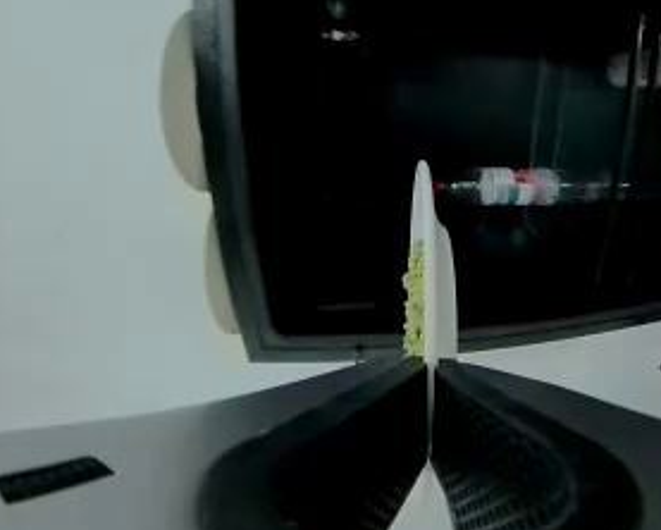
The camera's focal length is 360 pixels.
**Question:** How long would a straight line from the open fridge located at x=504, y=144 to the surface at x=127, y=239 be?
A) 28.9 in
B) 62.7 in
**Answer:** A

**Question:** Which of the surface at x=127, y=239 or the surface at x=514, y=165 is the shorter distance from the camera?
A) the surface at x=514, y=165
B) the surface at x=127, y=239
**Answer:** A

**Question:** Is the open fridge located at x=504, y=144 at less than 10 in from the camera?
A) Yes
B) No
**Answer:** B

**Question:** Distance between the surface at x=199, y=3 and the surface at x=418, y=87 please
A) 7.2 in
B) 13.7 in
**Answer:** B

